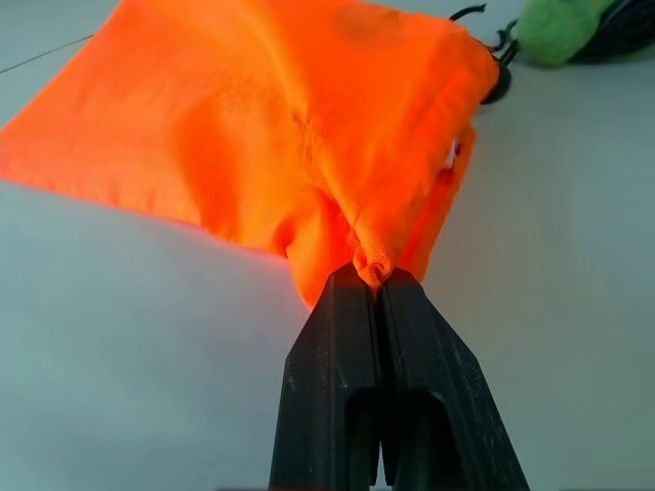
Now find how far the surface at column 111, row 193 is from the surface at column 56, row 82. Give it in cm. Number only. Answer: 6.4
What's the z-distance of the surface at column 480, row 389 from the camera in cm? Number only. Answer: 6.1
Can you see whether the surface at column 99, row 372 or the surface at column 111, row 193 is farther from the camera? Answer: surface at column 111, row 193
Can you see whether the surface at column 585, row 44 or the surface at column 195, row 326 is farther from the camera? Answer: surface at column 585, row 44
